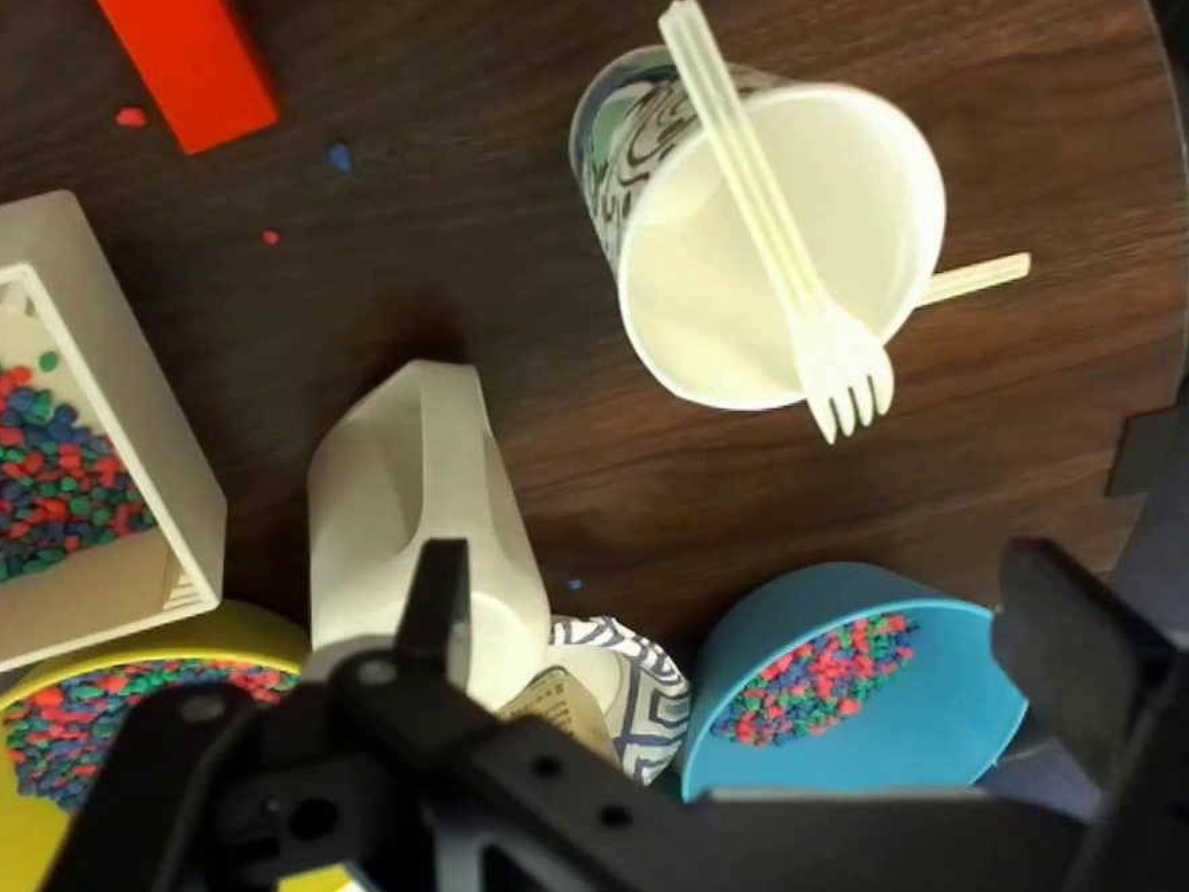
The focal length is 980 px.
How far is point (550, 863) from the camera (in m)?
0.08
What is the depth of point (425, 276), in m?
0.36
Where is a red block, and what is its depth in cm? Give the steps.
Position in the image: (164, 0)
Endpoints: (134, 63), (232, 10)
Size in the image = sqrt((232 - 134)**2 + (63 - 10)**2) = 111 px
True size ~ 3.0 cm
Depth = focal length * true size / size in the image = 980 * 3.0 / 111 = 26.5 cm
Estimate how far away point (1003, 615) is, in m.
0.16
